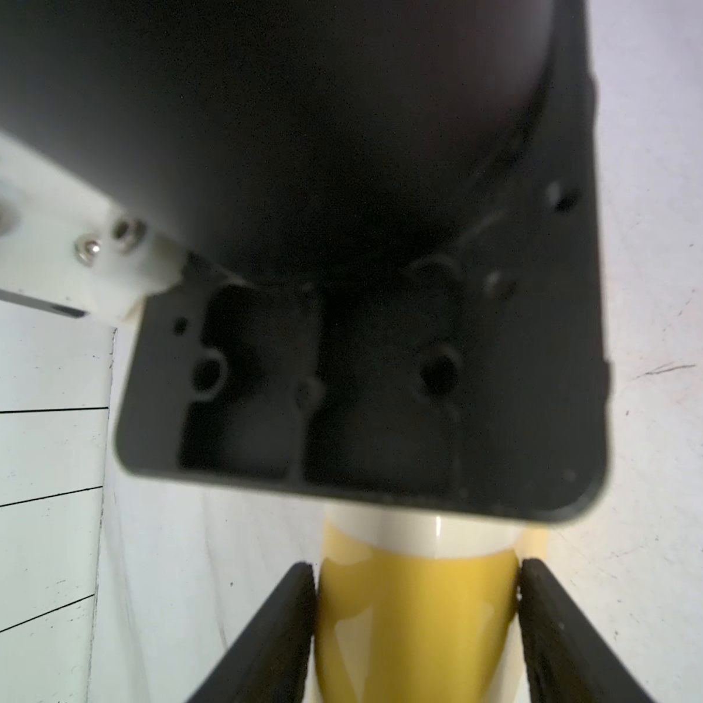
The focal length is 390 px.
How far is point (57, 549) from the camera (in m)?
0.271
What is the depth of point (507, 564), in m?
0.081
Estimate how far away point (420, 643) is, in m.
0.073
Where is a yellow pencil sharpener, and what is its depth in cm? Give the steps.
Pixel: (417, 608)
Endpoints: (319, 602), (514, 618)
Size in pixels = sqrt((514 - 319)^2 + (618 - 602)^2) = 196 px
Physical size: about 4.0 cm
Depth = focal length * physical size / size in pixels = 390 * 4.0 / 196 = 8.0 cm
